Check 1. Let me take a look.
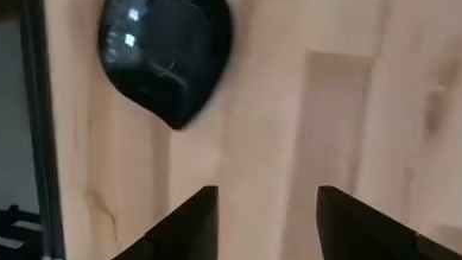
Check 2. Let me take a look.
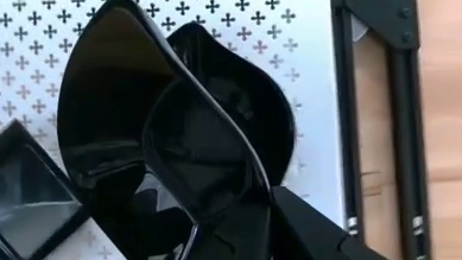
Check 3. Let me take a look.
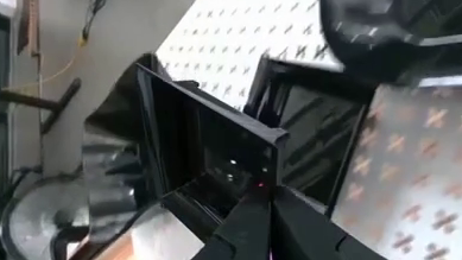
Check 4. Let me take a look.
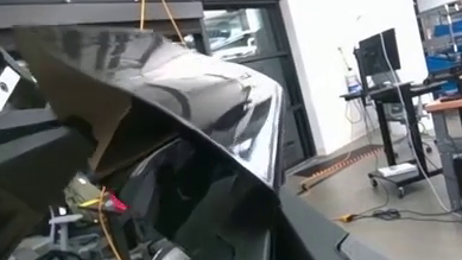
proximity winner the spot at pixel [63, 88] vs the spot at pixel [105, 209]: the spot at pixel [63, 88]
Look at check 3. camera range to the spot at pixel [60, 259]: 61 centimeters
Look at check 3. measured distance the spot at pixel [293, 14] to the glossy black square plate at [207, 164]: 10 centimeters
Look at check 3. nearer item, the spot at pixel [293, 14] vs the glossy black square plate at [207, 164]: the glossy black square plate at [207, 164]
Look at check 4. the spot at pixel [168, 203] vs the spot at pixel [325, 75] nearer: the spot at pixel [168, 203]
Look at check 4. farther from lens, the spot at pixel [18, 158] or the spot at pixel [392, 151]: the spot at pixel [392, 151]
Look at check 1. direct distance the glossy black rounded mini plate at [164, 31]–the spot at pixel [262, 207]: 13 centimeters
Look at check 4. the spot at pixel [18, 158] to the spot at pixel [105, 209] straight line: 244 centimeters
